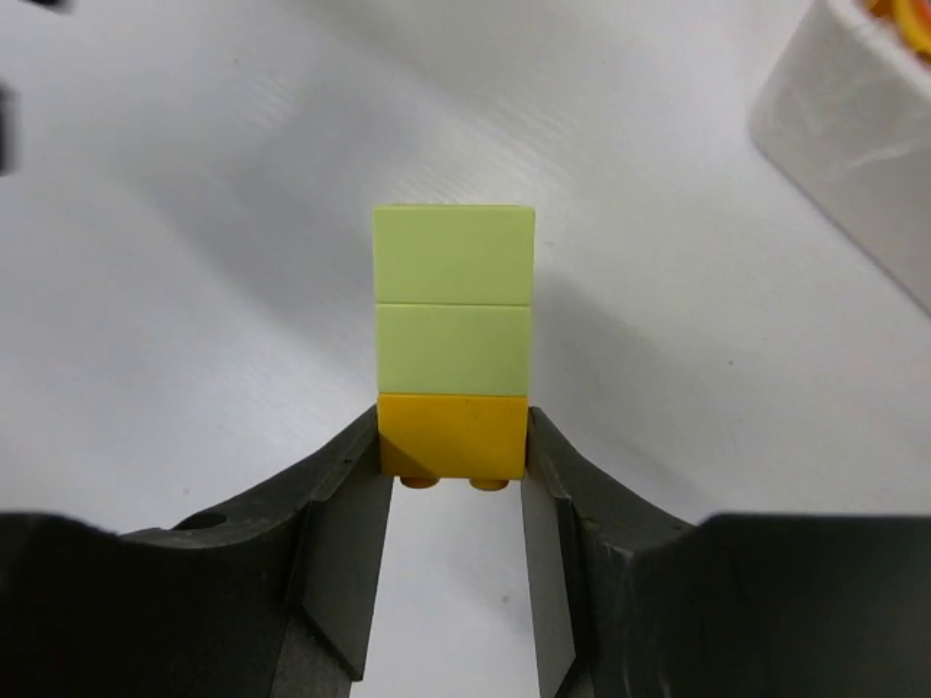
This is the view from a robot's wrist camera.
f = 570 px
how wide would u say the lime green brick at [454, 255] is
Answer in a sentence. My estimate is 1.9 cm.
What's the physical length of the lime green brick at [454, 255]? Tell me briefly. Best guess, 3.1 cm.
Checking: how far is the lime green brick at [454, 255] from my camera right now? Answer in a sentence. It's about 11.1 cm away.
